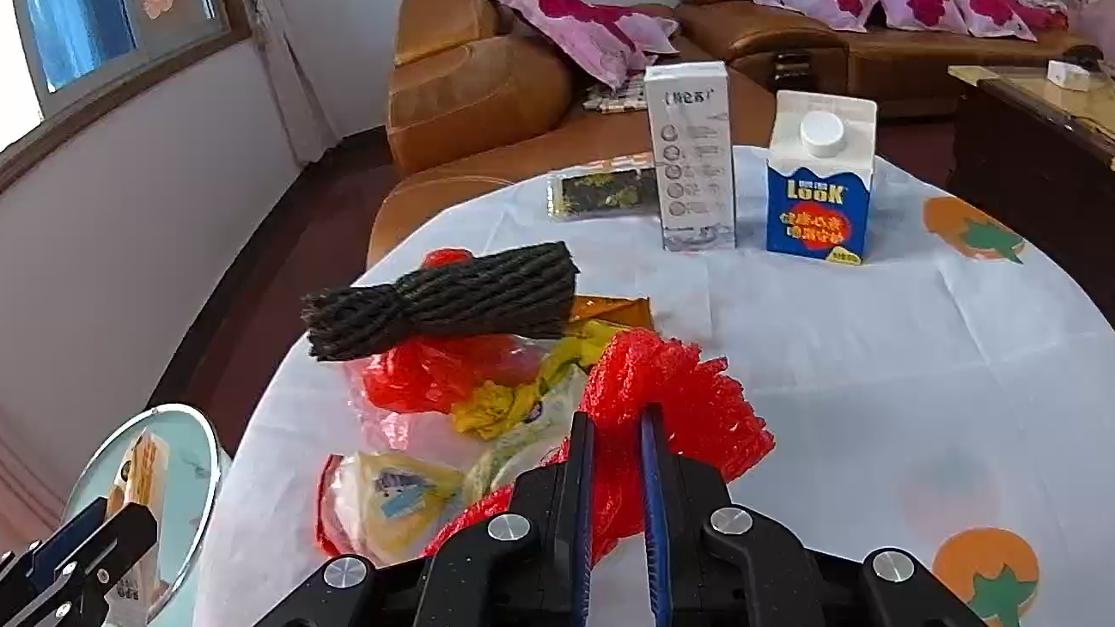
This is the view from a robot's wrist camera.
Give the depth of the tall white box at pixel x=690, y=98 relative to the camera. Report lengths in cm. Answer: 31.9
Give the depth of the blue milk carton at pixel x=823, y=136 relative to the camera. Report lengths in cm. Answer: 30.7
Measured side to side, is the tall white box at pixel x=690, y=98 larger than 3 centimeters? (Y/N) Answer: Y
